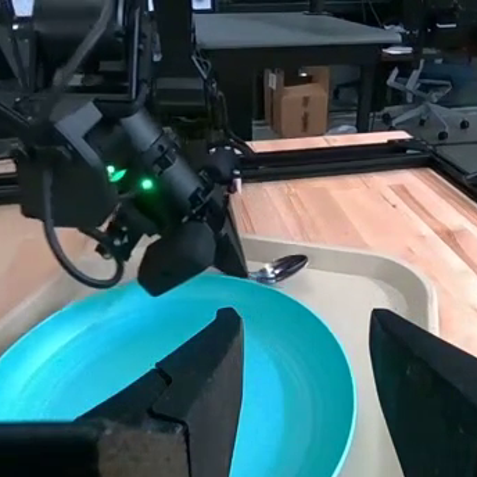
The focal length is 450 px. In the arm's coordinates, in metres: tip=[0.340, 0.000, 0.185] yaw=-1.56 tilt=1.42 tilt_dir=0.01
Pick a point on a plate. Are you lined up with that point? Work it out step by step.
Plate: at (110, 354)
Spot straight below the gripper: below the picture
Error right in the picture ≈ -0.141 m
Error up in the picture ≈ 0.186 m
Picture right, in the arm's axes = (cos(yaw), sin(yaw)) = (cos(-1.56), sin(-1.56)) = (0.011, -1.000)
Picture up, in the arm's axes = (-sin(yaw), cos(yaw)) = (1.000, 0.011)
Move = error right × picture right + error up × picture up = -0.141 × (0.011, -1.000) + 0.186 × (1.000, 0.011) = (0.184, 0.143) m
New position = tip + move = (0.340, 0.000) + (0.184, 0.143) = (0.524, 0.143) m
Length of the move = √(0.184² + 0.143²) = 0.233 m
Lined up (within 0.02 m)? 0.233 ≥ 0.02, so no
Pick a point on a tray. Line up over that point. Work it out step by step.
Tray: at (401, 297)
Spot straight below the gripper: below the picture
Error right in the picture ≈ 0.108 m
Error up in the picture ≈ 0.262 m
Picture right, in the arm's axes = (cos(yaw), sin(yaw)) = (cos(-1.56), sin(-1.56)) = (0.011, -1.000)
Picture up, in the arm's axes = (-sin(yaw), cos(yaw)) = (1.000, 0.011)
Move = error right × picture right + error up × picture up = 0.108 × (0.011, -1.000) + 0.262 × (1.000, 0.011) = (0.263, -0.105) m
New position = tip + move = (0.340, 0.000) + (0.263, -0.105) = (0.603, -0.105) m
Length of the move = √(0.263² + (-0.105)²) = 0.283 m
Lined up already (within 0.02 m)? 0.283 ≥ 0.02, so no
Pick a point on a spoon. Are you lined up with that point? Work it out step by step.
Spoon: at (280, 269)
Spot straight below the gripper: below the picture
Error right in the picture ≈ -0.005 m
Error up in the picture ≈ 0.294 m
Picture right, in the arm's axes = (cos(yaw), sin(yaw)) = (cos(-1.56), sin(-1.56)) = (0.011, -1.000)
Picture up, in the arm's axes = (-sin(yaw), cos(yaw)) = (1.000, 0.011)
Move = error right × picture right + error up × picture up = -0.005 × (0.011, -1.000) + 0.294 × (1.000, 0.011) = (0.294, 0.008) m
New position = tip + move = (0.340, 0.000) + (0.294, 0.008) = (0.634, 0.008) m
Length of the move = √(0.294² + 0.008²) = 0.294 m
Lined up (within 0.02 m)? 0.294 ≥ 0.02, so no
